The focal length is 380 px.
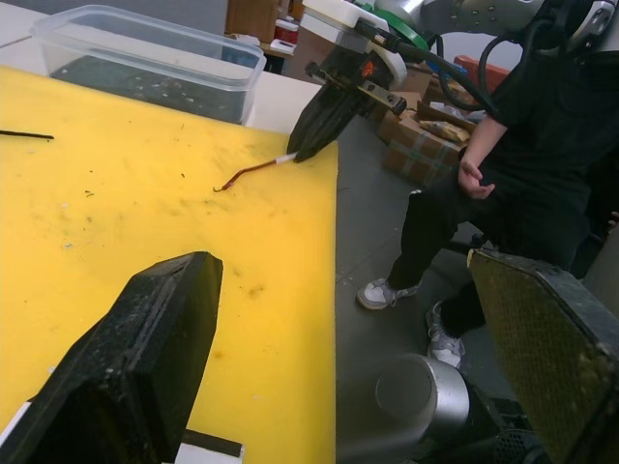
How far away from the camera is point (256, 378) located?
168 mm

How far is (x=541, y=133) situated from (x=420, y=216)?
35.3cm

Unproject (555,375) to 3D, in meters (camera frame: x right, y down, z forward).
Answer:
(0.043, 0.025, 0.066)

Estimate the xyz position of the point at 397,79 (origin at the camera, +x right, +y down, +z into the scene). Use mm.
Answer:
(66, -120, 293)

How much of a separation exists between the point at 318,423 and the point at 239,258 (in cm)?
10.0

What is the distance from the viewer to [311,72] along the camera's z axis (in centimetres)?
30.7

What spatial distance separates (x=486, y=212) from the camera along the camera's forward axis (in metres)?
1.012

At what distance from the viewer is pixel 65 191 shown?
0.226 metres

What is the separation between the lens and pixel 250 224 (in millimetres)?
245

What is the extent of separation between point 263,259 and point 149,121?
17.6 cm

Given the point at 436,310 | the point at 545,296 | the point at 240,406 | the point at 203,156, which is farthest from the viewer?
the point at 436,310

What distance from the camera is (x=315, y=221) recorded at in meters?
0.261

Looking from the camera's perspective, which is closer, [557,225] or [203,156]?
[203,156]

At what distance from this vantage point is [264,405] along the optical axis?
159mm

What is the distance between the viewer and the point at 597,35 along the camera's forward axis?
0.281 meters

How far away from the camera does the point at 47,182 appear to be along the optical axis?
0.750ft

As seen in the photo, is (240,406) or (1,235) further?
(1,235)

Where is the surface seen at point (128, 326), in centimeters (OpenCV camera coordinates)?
(-3.1, 1.5, 6.4)

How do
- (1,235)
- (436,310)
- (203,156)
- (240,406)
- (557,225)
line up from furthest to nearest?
(436,310) > (557,225) > (203,156) > (1,235) > (240,406)

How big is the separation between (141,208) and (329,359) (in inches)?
5.68

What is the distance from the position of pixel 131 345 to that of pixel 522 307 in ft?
0.241

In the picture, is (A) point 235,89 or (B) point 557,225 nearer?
(A) point 235,89

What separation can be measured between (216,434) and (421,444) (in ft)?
0.778
